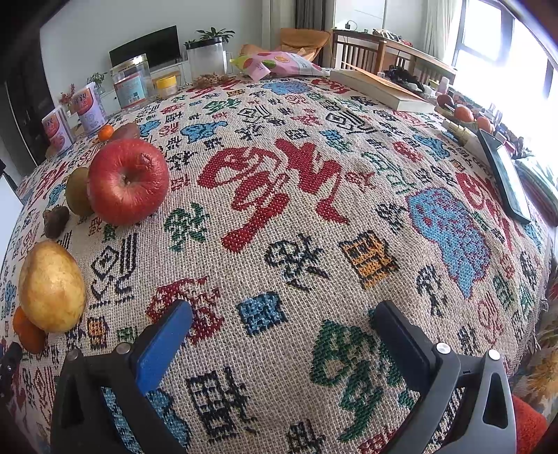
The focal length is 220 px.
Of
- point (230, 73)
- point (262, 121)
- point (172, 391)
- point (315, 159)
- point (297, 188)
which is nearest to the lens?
point (172, 391)

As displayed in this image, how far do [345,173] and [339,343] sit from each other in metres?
0.136

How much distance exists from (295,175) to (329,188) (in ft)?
0.097

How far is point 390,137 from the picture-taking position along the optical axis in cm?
21.6

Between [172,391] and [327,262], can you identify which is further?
[327,262]

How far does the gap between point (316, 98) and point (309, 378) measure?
354mm

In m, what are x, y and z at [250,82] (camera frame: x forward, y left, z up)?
(0.351, 0.065, 0.323)

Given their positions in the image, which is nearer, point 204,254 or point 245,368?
point 245,368

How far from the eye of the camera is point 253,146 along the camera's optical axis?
0.197 meters

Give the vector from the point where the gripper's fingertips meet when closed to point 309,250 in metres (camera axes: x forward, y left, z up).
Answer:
(0.001, -0.015, 0.030)

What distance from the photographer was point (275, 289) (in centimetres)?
11.6

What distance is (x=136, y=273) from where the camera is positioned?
0.390 ft

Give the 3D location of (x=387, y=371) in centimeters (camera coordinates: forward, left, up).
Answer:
(8.8, -5.5, -6.9)

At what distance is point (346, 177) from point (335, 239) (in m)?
0.066

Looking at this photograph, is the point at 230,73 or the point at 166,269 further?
the point at 230,73

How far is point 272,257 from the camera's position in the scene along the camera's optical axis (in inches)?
5.05

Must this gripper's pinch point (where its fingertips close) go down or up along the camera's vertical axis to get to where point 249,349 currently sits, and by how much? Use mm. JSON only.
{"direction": "down", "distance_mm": 19}

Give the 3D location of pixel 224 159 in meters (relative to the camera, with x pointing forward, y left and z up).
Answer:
(0.185, 0.054, 0.075)

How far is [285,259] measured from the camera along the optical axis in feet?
0.418

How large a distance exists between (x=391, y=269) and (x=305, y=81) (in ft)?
1.358

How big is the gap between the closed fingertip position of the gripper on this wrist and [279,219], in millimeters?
52

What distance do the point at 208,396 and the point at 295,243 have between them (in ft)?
0.337

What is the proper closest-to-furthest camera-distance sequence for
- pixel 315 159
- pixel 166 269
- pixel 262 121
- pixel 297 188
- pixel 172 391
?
pixel 172 391 → pixel 166 269 → pixel 297 188 → pixel 315 159 → pixel 262 121

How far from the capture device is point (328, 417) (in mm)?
76

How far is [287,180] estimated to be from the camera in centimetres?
16.7

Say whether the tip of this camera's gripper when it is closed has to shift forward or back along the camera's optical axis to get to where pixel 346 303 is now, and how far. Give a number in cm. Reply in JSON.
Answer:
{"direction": "back", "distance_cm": 1.8}

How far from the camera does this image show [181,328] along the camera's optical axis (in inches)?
3.56
